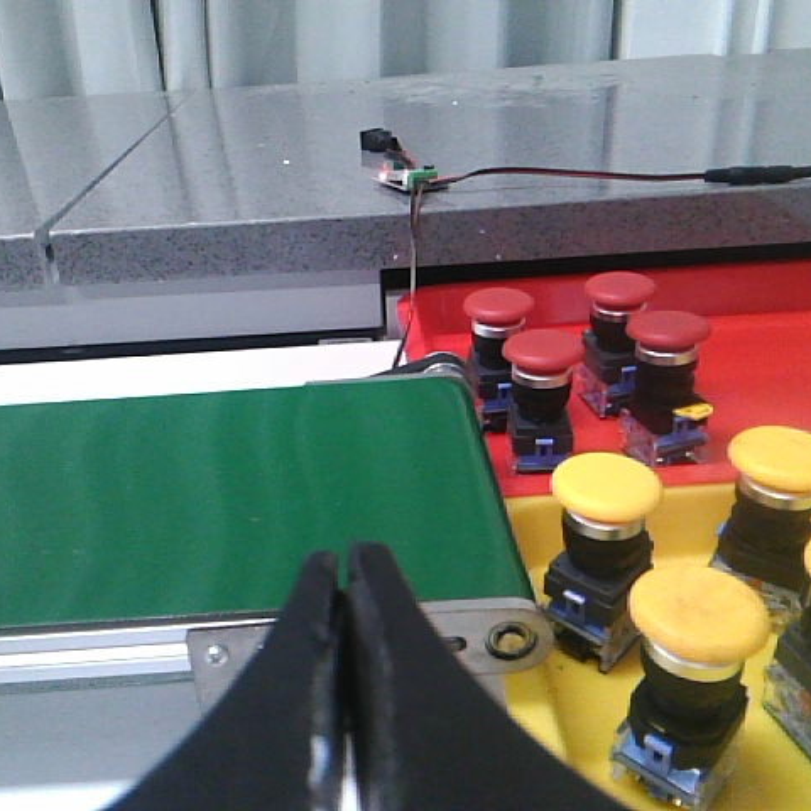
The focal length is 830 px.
Query: Length of the straight line joining the red button at (490,304) and the red tray at (791,355) in m?
Result: 0.220
Query: How far away from the viewer does the red button at (490,304) sit in m?
Result: 0.445
Query: Quick check: width of the yellow button at (607,489) in m?
Result: 0.037
Query: Quick one: depth of the yellow tray at (570,705) in m?
Result: 0.308
